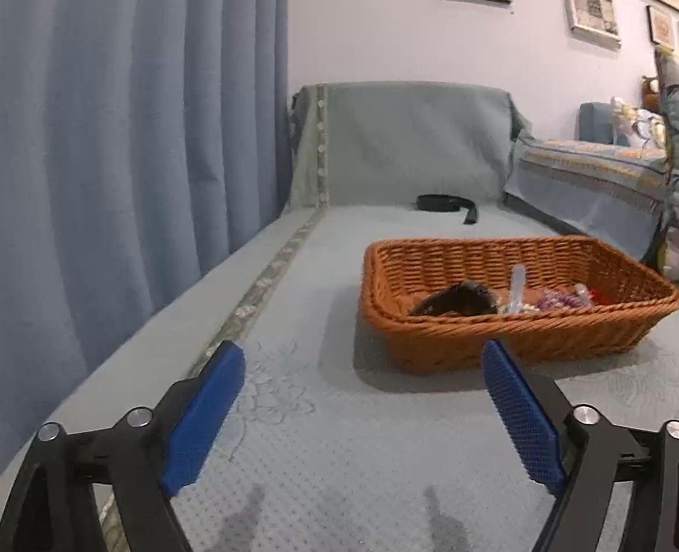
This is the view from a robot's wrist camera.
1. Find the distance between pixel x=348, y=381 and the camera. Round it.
~27 centimetres.
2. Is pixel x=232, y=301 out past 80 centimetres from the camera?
No.
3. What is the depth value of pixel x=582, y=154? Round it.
~70 centimetres.
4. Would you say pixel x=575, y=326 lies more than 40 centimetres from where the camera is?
No.
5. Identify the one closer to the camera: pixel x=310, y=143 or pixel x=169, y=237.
Pixel x=169, y=237.
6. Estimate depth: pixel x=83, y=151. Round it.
~35 centimetres.
